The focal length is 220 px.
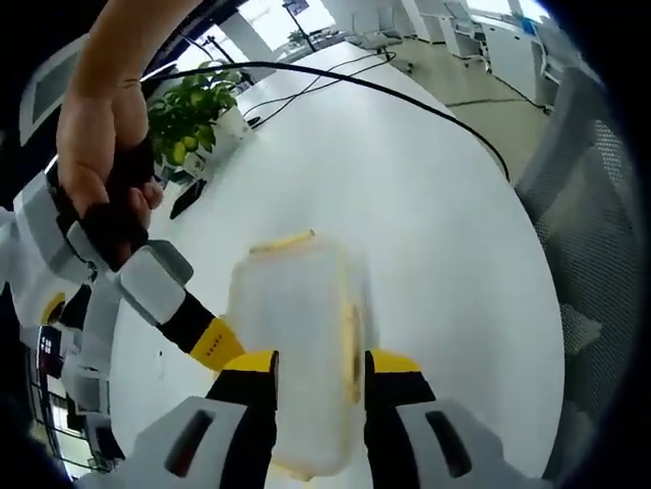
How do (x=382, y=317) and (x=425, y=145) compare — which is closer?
(x=382, y=317)

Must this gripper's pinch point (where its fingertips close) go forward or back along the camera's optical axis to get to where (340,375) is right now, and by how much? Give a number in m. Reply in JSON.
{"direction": "forward", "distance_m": 0.046}

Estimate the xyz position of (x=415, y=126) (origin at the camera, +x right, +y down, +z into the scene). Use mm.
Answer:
(144, -194, 270)

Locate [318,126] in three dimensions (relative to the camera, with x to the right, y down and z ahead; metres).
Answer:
(-0.007, -0.255, 0.386)

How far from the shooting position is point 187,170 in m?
0.567

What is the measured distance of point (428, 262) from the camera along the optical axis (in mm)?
182

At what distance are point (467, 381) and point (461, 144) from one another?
0.278 metres

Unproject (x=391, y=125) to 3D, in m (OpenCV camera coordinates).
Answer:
(0.111, -0.205, 0.293)

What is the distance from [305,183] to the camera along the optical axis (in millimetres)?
311

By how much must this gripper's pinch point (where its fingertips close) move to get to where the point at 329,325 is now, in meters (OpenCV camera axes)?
(0.009, 0.019, 0.074)

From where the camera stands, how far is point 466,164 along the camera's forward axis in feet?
0.671

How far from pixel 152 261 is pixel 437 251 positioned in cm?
21.2

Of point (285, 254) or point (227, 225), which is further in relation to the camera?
point (227, 225)

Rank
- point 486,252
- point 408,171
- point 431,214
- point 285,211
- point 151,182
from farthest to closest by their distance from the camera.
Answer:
point 285,211
point 408,171
point 431,214
point 486,252
point 151,182

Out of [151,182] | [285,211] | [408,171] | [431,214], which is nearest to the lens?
[151,182]

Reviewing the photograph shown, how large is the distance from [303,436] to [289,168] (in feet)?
1.257

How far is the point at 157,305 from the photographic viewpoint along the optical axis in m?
0.065

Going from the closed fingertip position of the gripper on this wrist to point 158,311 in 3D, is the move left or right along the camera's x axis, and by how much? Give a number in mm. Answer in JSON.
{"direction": "left", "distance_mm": 63}

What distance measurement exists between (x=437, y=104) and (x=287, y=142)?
0.312 metres

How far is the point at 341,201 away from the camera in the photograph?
0.263m

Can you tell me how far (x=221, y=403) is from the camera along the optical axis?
50mm

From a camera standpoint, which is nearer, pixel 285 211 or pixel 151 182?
pixel 151 182

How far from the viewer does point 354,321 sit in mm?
188

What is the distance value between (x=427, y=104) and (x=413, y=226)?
0.886 ft

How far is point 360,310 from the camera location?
19.2 cm

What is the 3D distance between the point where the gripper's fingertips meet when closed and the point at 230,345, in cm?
5.3

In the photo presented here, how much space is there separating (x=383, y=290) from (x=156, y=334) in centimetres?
45.8
